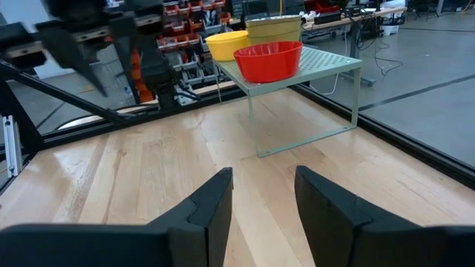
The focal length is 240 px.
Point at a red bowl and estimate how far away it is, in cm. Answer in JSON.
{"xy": [268, 60], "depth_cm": 37.0}
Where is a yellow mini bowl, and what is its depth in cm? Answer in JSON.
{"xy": [225, 43], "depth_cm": 56.2}
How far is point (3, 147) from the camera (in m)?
0.631
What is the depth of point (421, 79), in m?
2.690
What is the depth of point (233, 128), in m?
0.573
